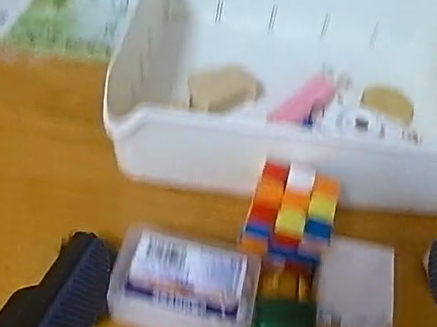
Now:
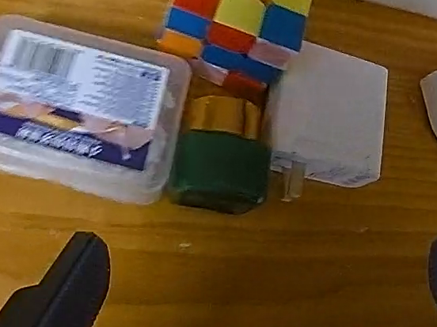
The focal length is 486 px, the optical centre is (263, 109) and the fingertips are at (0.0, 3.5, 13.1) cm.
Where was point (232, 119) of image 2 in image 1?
[290, 290]
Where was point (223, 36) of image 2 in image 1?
[280, 239]
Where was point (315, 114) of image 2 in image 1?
[345, 285]
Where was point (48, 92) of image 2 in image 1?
[171, 273]
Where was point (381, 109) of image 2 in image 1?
[391, 279]
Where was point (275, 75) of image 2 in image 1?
[316, 262]
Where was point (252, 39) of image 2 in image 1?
[298, 240]
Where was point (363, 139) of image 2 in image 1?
[379, 299]
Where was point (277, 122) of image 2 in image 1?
[319, 291]
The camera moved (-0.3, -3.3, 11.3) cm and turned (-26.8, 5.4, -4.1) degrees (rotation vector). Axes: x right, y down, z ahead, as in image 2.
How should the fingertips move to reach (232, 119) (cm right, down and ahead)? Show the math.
In image 1: (290, 290)
Lens distortion: too large to triangulate
Estimated depth ~ 20.1 cm
Right of the camera = (x - centre x) * depth / focal length = (232 - 263) * 20.1 / 486 = -1.3 cm
Down from the camera = (y - centre y) * depth / focal length = (119 - 109) * 20.1 / 486 = 0.4 cm
From the fingertips = (right, down, depth) - fingertips = (-1.3, 0.4, 20.1) - (0.0, 3.5, 13.1) = (-1.3, -3.1, 7.0) cm
Between the fingers? no
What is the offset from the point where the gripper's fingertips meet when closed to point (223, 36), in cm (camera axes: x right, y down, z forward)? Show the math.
In image 1: (280, 239)
Lens distortion: too large to triangulate
Estimated depth ~ 19.3 cm
Right of the camera = (x - centre x) * depth / focal length = (223 - 263) * 19.3 / 486 = -1.6 cm
Down from the camera = (y - centre y) * depth / focal length = (36 - 109) * 19.3 / 486 = -2.9 cm
From the fingertips = (right, down, depth) - fingertips = (-1.6, -2.9, 19.3) - (0.0, 3.5, 13.1) = (-1.6, -6.4, 6.2) cm
Between the fingers? no
